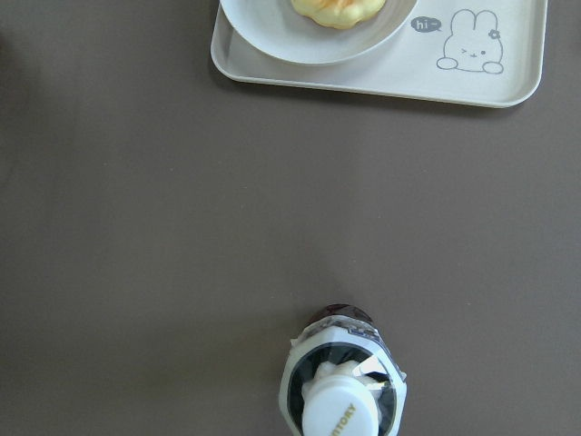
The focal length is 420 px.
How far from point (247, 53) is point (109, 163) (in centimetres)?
17.6

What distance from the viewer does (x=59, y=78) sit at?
1.448 ft

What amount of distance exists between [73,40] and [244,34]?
0.197 metres

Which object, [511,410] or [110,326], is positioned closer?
[511,410]

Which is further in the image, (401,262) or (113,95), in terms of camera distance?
(113,95)

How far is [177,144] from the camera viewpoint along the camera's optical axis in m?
0.414

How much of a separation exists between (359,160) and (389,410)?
9.50 inches

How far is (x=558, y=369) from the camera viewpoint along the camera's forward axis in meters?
0.345

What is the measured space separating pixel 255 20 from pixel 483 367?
38.2 centimetres

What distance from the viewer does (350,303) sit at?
0.373 m

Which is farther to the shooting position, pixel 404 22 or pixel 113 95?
pixel 113 95

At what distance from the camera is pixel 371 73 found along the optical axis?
39.8 centimetres

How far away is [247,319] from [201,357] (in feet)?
0.179

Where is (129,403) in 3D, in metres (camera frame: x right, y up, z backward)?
(-0.149, -0.171, -0.384)

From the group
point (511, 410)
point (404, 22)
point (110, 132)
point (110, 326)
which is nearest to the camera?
point (511, 410)

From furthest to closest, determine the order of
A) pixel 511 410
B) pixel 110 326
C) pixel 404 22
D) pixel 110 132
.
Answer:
pixel 110 132, pixel 110 326, pixel 404 22, pixel 511 410

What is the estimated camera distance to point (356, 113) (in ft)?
1.301

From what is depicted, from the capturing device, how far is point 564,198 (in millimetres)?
364

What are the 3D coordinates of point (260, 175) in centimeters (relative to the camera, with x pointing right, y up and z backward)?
(-2.9, 3.9, -39.9)

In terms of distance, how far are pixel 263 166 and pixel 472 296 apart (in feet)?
0.721

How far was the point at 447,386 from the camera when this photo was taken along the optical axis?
1.159 feet

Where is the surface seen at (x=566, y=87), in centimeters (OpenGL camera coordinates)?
(24.7, 11.6, -37.7)

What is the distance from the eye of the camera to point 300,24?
1.343 feet
